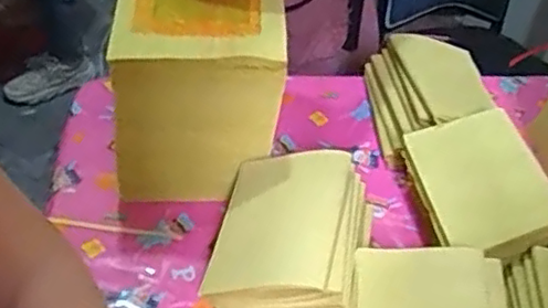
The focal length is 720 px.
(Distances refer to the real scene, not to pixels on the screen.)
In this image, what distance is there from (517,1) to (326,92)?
0.778m

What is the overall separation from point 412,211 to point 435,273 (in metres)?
0.161

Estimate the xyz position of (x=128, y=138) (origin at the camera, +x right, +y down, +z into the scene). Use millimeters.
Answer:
(-144, -16, 727)

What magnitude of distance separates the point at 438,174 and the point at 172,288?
0.945 ft

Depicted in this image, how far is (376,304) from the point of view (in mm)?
627

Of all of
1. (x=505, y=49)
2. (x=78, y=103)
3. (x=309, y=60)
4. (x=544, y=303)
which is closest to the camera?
(x=544, y=303)

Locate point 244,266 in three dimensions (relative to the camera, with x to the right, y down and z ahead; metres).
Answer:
(-0.025, 0.098, 0.640)

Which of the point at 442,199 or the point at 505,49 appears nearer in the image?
the point at 442,199

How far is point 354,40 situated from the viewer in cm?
108.4

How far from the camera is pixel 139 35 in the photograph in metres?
0.658

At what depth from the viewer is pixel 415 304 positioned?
61.9cm

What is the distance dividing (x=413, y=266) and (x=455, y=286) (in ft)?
0.134

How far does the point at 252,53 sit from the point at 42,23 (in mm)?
1426

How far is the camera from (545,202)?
67.9 cm

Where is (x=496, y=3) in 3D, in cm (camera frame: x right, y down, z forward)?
(48.4, -32.6, 151.9)

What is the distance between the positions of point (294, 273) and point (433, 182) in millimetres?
203

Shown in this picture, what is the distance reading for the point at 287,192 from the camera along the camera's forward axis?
2.216 feet

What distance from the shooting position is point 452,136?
76.0 cm

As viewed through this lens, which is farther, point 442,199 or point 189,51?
point 442,199

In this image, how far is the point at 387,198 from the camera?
0.810 meters

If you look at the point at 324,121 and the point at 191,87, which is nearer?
the point at 191,87

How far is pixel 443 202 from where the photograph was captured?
2.338ft

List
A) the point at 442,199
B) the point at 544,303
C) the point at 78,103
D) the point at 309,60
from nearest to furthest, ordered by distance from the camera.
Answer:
the point at 544,303, the point at 442,199, the point at 78,103, the point at 309,60
